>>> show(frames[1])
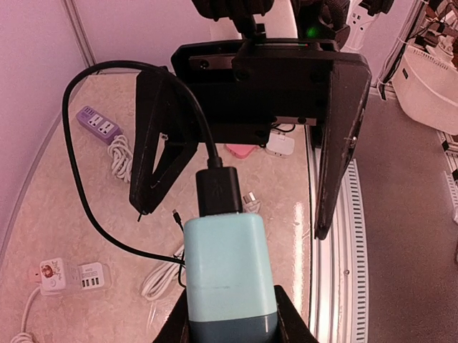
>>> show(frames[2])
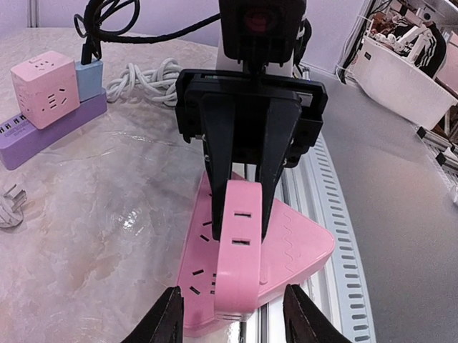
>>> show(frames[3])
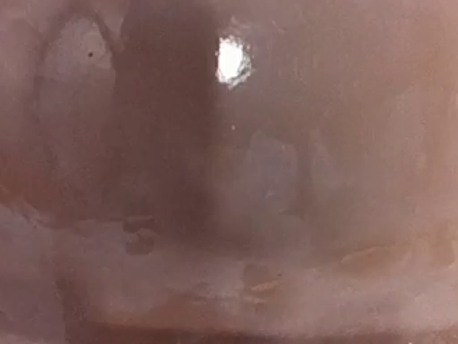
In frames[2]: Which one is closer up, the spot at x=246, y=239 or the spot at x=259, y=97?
The spot at x=246, y=239.
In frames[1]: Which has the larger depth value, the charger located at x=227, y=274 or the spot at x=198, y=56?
The spot at x=198, y=56.
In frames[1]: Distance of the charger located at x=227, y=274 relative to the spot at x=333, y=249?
47.3cm.
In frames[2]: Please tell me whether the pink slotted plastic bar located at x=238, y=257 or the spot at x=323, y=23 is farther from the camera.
The spot at x=323, y=23.
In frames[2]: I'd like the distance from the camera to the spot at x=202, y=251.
17.1cm.
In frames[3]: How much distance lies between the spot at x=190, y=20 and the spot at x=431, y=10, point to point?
5.5cm.
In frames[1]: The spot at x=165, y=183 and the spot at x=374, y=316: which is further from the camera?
The spot at x=374, y=316.
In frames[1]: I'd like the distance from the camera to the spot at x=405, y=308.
39.4cm.
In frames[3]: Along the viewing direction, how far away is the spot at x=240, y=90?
10.1cm.
